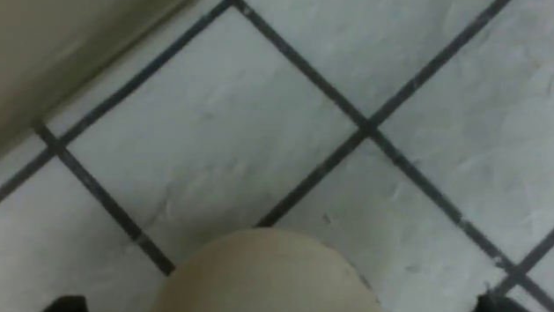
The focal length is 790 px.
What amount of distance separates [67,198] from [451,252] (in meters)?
0.075

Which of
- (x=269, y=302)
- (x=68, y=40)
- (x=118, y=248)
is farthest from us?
(x=118, y=248)

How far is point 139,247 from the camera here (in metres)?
0.152

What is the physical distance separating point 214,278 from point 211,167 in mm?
35

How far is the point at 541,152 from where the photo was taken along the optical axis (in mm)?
158

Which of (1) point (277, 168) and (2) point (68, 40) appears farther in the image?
(1) point (277, 168)

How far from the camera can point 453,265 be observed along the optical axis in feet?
0.499

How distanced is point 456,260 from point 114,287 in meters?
0.065

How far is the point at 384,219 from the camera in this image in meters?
0.154

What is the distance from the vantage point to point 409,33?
164 millimetres

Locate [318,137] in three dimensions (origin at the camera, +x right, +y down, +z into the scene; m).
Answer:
(0.008, -0.004, 0.159)

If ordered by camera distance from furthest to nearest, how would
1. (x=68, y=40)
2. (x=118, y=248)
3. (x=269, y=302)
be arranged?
1. (x=118, y=248)
2. (x=269, y=302)
3. (x=68, y=40)

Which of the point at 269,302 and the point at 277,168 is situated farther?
the point at 277,168

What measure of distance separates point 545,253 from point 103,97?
0.301ft

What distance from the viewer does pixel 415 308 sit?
150 mm

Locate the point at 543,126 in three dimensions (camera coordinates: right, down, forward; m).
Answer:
(0.053, -0.006, 0.159)

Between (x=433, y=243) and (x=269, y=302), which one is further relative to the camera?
(x=433, y=243)

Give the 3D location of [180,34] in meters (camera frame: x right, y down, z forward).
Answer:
(-0.020, -0.025, 0.164)

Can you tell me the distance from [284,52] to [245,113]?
0.015 meters

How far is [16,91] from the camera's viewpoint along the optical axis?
6.6cm

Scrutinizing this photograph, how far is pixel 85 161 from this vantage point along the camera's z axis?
156mm

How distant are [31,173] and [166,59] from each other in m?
0.035

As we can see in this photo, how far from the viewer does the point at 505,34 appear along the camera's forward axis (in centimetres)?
16.4
